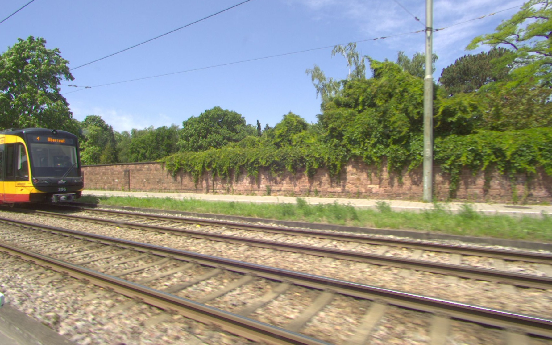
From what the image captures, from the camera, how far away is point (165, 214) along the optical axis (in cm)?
1150

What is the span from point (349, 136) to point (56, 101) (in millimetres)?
38178

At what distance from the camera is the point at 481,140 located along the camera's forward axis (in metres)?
11.8

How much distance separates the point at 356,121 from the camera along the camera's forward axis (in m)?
14.2

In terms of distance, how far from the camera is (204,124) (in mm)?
71404

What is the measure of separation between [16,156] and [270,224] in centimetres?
1185

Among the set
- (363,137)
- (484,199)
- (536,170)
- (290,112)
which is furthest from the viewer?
(290,112)

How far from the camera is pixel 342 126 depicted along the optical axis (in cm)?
1438

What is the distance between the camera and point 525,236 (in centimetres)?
621

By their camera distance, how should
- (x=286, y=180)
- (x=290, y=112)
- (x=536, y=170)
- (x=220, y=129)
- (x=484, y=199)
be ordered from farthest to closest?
(x=220, y=129)
(x=290, y=112)
(x=286, y=180)
(x=484, y=199)
(x=536, y=170)

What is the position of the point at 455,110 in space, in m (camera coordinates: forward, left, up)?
(12.29, -7.20, 2.40)

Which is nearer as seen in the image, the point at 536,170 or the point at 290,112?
the point at 536,170

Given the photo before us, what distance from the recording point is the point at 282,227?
7.96 meters

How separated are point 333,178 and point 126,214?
30.3 feet

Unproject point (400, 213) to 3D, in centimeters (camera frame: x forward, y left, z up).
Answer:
(897, -368, -117)

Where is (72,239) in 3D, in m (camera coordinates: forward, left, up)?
(7.41, 5.03, -1.59)

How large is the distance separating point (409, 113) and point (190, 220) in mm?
9962

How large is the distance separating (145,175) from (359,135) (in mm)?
15846

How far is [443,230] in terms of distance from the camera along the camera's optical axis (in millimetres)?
6935

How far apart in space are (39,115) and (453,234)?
39.2 m

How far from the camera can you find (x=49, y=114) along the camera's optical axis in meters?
32.2

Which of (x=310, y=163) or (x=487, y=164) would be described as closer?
(x=487, y=164)
